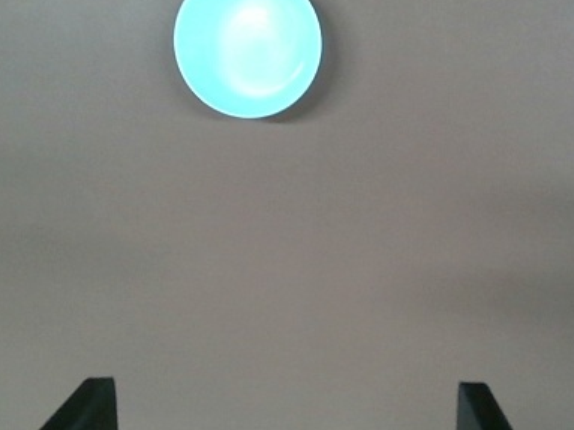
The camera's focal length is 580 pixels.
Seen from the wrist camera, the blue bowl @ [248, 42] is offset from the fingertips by 56 mm left.
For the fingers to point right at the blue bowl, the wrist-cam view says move up.
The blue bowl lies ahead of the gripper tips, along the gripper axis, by 346 mm.
